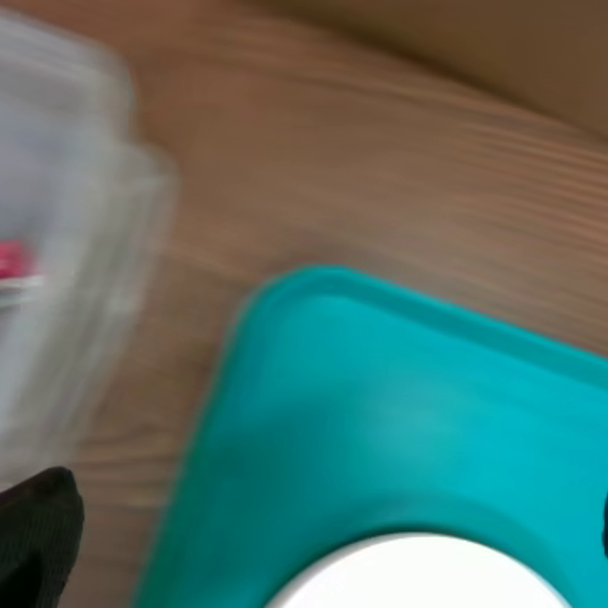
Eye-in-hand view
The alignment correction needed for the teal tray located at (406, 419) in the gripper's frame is 3.4 centimeters to the right and 12.0 centimeters down.
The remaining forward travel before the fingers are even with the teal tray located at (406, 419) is 17.8 centimeters.
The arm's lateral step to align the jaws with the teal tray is 3.4 centimeters to the right.
